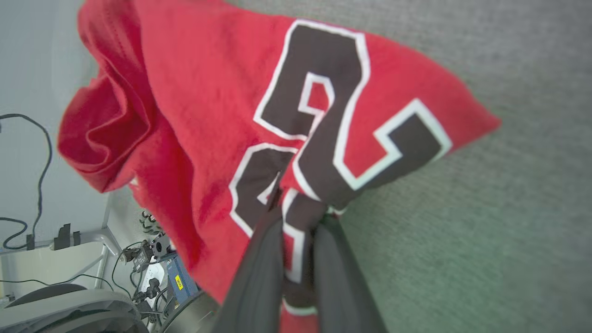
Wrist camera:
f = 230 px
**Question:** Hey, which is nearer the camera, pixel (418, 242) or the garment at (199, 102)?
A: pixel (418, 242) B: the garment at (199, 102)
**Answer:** A

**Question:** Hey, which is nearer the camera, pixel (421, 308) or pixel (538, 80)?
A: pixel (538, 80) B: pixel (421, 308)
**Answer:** A

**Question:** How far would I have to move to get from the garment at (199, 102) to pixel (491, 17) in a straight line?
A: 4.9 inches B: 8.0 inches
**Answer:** A

